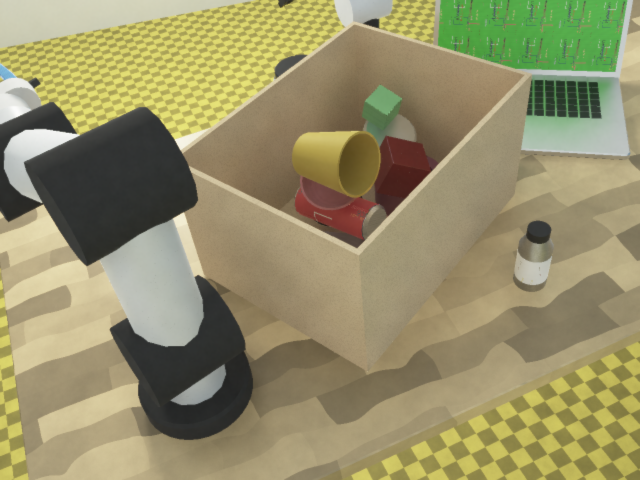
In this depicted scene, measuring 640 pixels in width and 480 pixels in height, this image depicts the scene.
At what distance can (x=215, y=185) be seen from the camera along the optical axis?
832 mm

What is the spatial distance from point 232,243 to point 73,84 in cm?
243.7

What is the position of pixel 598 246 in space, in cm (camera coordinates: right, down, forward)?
(40.3, 0.9, 99.5)

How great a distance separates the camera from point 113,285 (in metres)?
0.698

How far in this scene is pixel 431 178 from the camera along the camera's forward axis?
31.54 inches

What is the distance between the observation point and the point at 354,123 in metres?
1.186

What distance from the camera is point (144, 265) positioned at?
667 mm

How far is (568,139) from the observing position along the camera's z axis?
115.0 centimetres

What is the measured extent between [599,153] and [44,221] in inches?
36.27

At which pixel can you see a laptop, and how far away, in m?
(558, 63), 1.273 m

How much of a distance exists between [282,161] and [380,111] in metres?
0.168

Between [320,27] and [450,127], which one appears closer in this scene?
[450,127]

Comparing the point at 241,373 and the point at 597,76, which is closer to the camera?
the point at 241,373

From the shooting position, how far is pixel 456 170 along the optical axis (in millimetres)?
851

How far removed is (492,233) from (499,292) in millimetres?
115

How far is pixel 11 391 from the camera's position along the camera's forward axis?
6.289 feet

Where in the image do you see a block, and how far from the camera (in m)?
(381,107), 1.038 m

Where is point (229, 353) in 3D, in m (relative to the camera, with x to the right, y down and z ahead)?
(-0.105, 0.131, 0.794)

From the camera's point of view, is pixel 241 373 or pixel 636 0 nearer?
pixel 241 373
